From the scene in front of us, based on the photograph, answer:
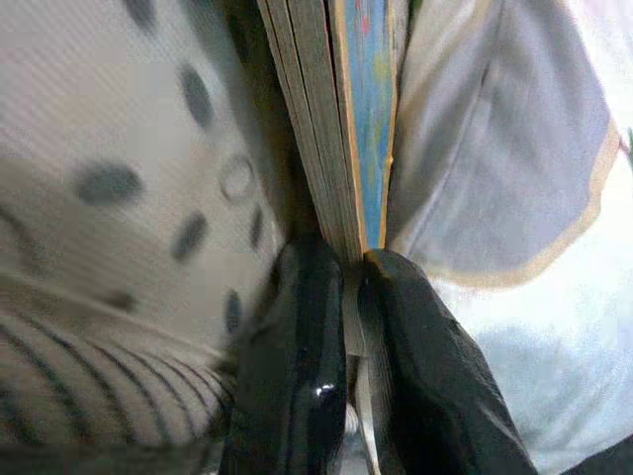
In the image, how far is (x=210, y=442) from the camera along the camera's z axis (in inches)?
2.62

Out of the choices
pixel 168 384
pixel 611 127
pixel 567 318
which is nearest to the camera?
pixel 168 384

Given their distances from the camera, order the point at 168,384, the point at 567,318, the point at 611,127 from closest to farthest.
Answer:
the point at 168,384
the point at 567,318
the point at 611,127

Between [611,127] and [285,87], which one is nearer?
[285,87]

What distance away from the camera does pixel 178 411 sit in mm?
61

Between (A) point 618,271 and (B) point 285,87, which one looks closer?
(B) point 285,87

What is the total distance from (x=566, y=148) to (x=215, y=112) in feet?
0.519

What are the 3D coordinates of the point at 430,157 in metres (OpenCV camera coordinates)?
(0.045, -0.032, 0.164)

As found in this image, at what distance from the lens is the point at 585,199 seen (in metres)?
0.162

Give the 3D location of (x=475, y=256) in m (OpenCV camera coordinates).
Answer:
(0.061, 0.008, 0.157)

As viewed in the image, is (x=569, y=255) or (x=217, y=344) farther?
(x=569, y=255)

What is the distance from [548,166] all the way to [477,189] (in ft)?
0.108

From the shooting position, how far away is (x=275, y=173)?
8.9 centimetres

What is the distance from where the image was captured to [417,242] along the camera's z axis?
15.8cm

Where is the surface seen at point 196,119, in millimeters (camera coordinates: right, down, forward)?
(-20, -19, 65)

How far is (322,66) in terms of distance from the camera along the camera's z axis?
6.6cm

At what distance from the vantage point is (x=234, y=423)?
0.188ft

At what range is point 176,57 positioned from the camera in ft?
0.202

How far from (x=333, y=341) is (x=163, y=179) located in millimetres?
37

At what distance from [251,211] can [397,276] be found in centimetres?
3.2

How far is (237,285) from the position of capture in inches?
3.09

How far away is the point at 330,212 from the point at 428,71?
0.123 metres
